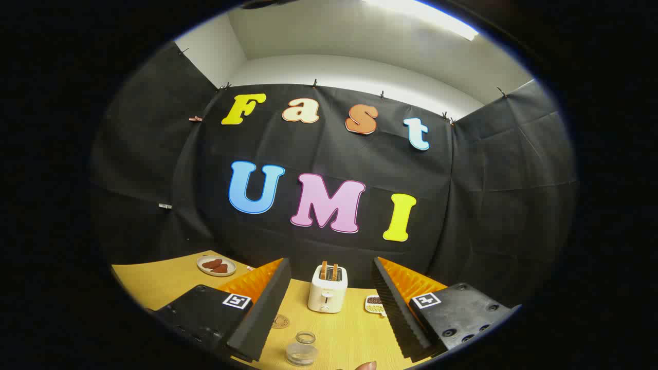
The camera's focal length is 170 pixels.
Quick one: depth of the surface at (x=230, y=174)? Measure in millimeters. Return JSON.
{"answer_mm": 853}

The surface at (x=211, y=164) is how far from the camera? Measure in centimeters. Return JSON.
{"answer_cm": 86.4}

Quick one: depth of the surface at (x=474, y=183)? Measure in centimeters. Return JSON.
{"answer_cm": 70.6}

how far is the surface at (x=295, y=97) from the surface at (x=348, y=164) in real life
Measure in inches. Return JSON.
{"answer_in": 26.4}

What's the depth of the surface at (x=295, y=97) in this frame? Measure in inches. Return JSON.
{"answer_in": 37.5}

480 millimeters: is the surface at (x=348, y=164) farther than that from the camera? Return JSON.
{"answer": true}

